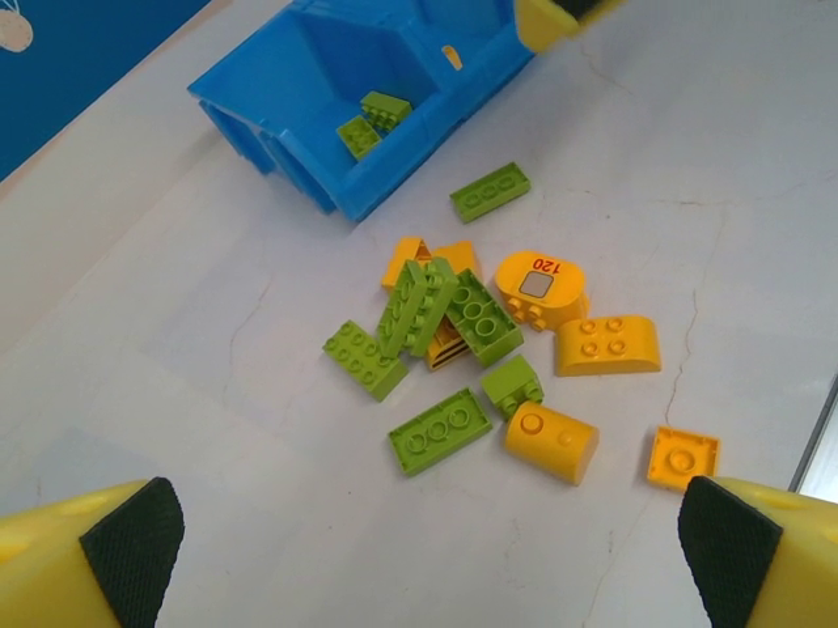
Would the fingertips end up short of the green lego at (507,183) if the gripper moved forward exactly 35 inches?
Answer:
no
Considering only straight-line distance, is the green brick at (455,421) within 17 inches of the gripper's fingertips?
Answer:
yes
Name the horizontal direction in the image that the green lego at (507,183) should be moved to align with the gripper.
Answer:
left
